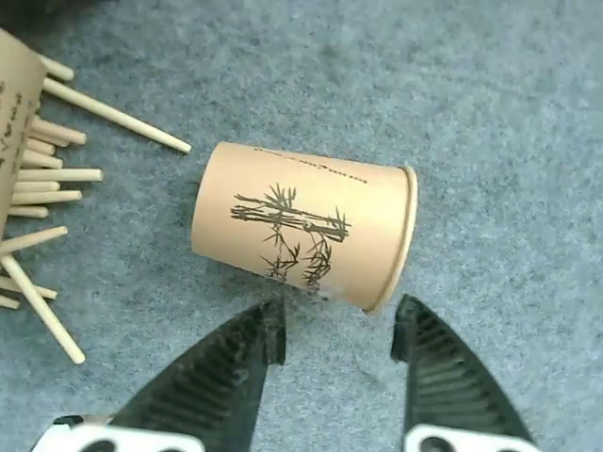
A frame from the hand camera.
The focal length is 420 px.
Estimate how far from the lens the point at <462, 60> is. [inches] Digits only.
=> 9
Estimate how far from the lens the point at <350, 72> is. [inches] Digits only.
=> 9
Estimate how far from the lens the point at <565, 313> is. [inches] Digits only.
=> 11
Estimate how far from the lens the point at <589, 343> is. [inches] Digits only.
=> 11
